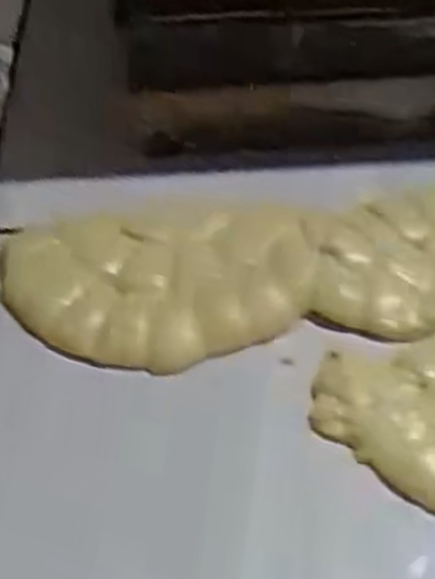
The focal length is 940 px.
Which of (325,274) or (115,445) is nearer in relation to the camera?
(325,274)

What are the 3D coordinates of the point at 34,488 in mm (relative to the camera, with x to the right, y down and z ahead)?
(-145, 157, 732)

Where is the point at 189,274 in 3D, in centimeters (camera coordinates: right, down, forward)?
(-1.9, -0.9, 64.6)

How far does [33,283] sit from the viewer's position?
0.650 metres

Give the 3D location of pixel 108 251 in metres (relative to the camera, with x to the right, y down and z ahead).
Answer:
(-0.076, -0.026, 0.665)

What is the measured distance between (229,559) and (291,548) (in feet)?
0.167

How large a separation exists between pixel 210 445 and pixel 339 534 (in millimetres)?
115

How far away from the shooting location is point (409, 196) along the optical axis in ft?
2.278

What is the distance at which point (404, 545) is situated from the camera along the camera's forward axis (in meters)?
0.645

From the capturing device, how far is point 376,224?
2.201 ft

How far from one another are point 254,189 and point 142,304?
0.146 meters

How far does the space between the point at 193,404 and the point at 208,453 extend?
0.040 meters

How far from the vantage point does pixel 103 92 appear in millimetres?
815

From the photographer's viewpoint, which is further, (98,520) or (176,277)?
(98,520)

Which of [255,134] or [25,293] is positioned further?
[255,134]

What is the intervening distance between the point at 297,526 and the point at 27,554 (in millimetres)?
224

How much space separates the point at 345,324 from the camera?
0.624 m

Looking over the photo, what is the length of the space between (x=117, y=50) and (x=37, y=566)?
0.418m

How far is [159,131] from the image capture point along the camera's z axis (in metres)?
0.804

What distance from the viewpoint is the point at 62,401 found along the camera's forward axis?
0.709 m

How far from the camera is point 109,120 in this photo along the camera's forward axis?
0.832 metres
